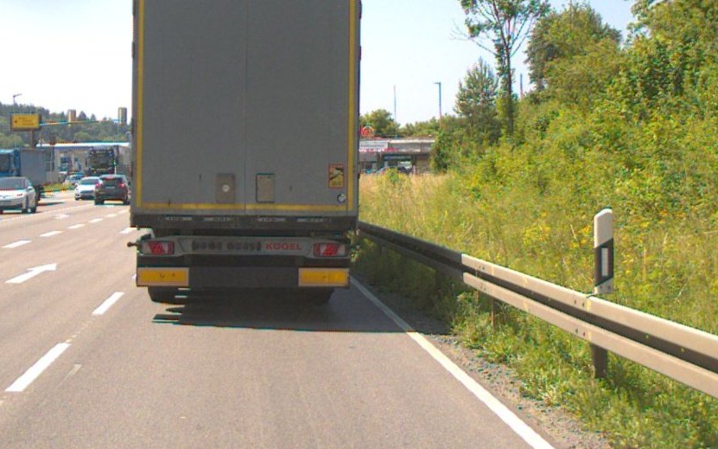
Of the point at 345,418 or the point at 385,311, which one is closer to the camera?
the point at 345,418

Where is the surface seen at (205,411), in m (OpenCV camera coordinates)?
(-1.04, 1.20, 9.44)

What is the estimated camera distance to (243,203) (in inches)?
595

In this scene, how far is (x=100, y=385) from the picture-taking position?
417 inches

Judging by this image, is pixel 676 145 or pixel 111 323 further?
pixel 676 145

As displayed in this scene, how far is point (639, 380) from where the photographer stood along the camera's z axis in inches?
378

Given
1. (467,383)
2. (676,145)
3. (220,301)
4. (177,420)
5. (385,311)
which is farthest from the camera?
(676,145)

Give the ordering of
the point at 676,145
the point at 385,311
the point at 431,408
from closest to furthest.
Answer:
the point at 431,408
the point at 385,311
the point at 676,145

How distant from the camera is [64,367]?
11495 mm

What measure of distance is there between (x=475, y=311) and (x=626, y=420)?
510 centimetres

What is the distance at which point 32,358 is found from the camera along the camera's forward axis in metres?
12.1

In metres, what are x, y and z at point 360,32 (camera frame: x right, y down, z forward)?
(0.02, -2.01, 15.30)

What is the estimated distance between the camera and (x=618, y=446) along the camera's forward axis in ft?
27.8

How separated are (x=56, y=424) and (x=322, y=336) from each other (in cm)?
578

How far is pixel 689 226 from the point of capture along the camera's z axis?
21.2m

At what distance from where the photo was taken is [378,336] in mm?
14411

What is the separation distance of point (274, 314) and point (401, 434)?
772 centimetres

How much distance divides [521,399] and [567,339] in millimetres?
1558

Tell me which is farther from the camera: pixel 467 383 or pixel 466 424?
pixel 467 383

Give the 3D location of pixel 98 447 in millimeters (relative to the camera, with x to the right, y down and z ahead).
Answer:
(-1528, 1244, 8142)

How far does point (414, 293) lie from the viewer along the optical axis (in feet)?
64.1

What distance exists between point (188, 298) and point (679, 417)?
1120 cm

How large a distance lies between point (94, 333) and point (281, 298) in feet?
15.3
